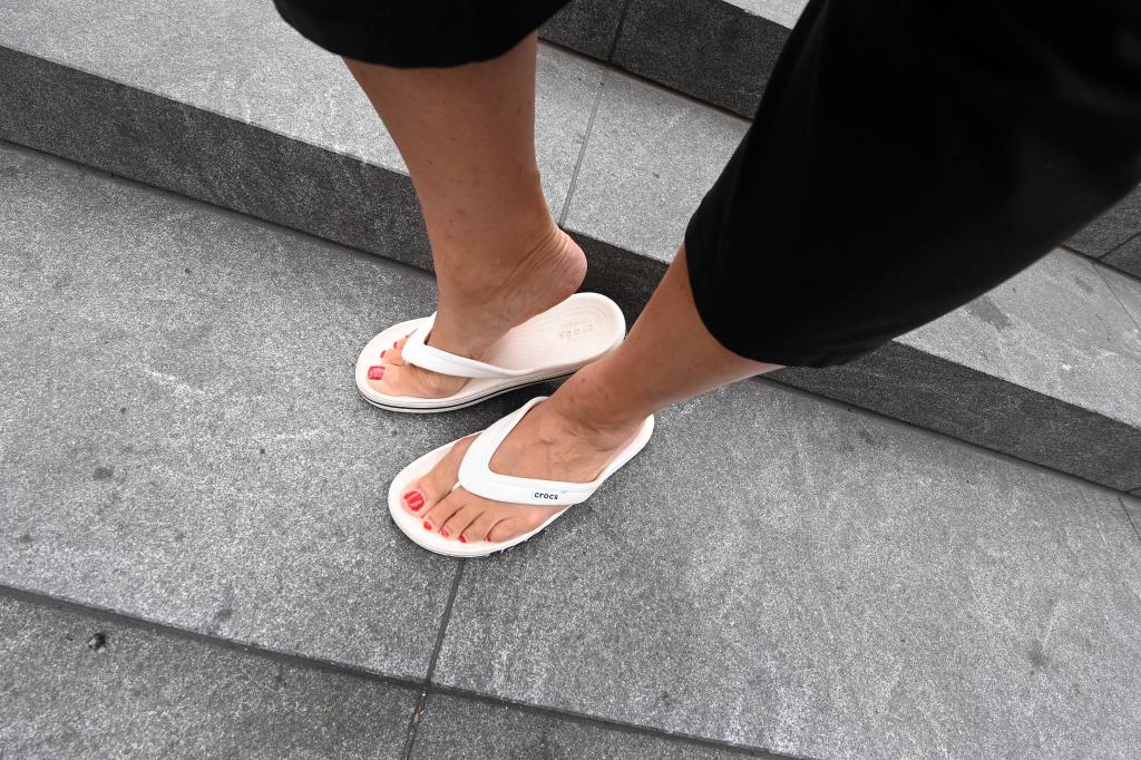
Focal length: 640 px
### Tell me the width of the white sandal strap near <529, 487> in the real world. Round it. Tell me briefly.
Approximately 0.09 m.

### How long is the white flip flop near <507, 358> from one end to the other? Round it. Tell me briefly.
0.26 m end to end.

